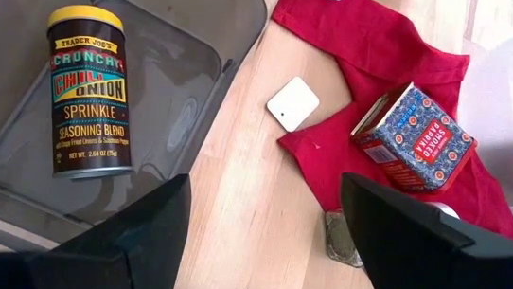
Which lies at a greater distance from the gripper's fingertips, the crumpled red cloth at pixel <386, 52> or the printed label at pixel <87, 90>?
crumpled red cloth
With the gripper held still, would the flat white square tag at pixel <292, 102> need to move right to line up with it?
Nope.
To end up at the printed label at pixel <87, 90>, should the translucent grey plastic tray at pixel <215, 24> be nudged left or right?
left
